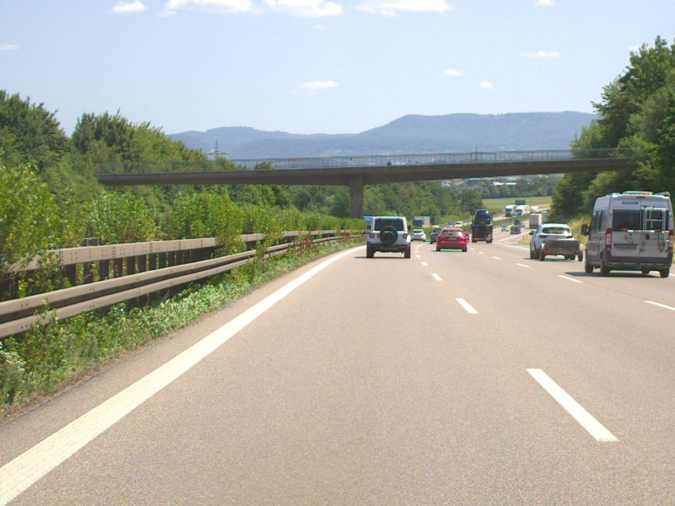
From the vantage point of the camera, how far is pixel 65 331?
53.6ft

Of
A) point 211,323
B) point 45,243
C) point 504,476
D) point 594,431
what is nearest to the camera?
point 504,476

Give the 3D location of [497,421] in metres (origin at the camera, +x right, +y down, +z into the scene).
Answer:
(1.20, 1.26, 13.70)

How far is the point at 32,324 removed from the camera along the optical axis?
54.9ft

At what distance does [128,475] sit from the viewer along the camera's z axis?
10.7 metres

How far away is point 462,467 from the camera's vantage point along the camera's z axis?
36.6ft

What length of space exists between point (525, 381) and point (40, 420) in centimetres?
551

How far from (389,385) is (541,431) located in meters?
3.72

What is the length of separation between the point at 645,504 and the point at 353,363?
9372 millimetres

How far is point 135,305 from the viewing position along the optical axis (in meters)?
23.3

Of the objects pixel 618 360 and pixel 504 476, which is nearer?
pixel 504 476

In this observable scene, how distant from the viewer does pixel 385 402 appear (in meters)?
15.1

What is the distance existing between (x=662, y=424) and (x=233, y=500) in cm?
487

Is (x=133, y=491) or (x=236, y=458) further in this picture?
(x=236, y=458)

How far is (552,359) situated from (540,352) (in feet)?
3.63

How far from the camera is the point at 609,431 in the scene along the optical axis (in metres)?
13.2

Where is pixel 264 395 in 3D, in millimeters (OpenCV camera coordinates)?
(-621, 1199, 15476)

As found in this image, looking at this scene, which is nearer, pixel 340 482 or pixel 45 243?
pixel 340 482

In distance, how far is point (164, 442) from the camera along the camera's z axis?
12.2m

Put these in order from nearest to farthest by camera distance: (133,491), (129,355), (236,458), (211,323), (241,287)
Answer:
1. (133,491)
2. (236,458)
3. (129,355)
4. (211,323)
5. (241,287)

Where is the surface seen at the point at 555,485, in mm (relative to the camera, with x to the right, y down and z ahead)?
(1244, 1323, 10438)

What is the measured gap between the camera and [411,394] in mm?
15688

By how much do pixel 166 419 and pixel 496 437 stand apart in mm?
2519
